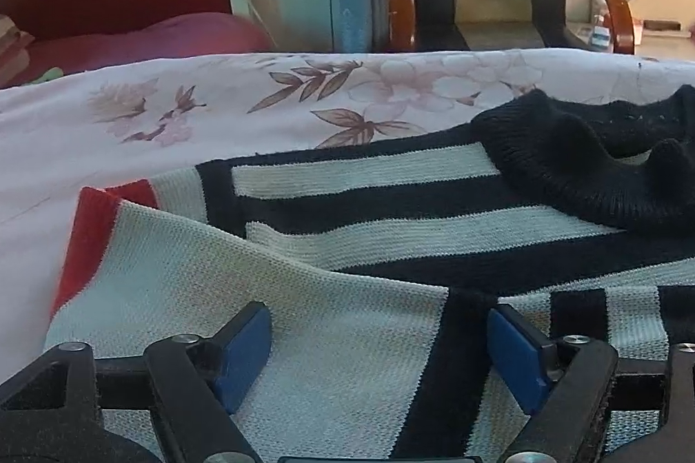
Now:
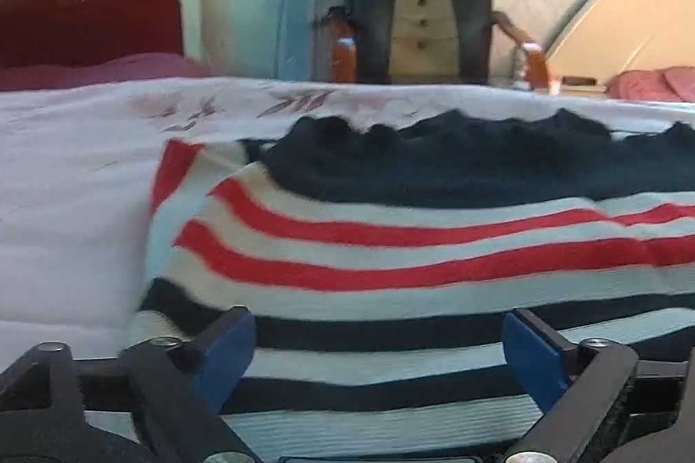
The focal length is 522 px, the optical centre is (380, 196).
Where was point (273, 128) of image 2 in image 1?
[267, 128]
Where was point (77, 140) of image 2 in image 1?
[18, 163]
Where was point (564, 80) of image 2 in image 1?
[646, 24]
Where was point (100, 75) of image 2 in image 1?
[140, 41]
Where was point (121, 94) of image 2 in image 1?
[86, 88]
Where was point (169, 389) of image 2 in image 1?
on the gripper
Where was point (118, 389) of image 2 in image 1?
on the gripper
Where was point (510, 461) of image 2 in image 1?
on the gripper
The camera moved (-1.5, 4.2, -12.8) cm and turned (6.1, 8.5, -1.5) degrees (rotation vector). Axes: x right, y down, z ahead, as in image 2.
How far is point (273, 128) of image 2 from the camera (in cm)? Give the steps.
In image 1: (267, 128)
Lens distortion: small
Without the rotation = (267, 128) rotated by (-6.1, -8.5, 1.5) degrees = (185, 178)
Shift in x = 185 - 273 = -88 px
Pixels from centre = 185 - 380 = -195 px
Depth = (focal length × move right - pixels from centre × move ahead) / shift = (522 × (-1.5) - (-195) × (-12.8)) / (-88) = (-783 - 2496) / (-88) = -3279 / (-88) = 37.3 cm
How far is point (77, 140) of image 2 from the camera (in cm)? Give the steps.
In image 1: (18, 163)
Lens distortion: too large to triangulate
Depth by eye ≈ 34.4 cm
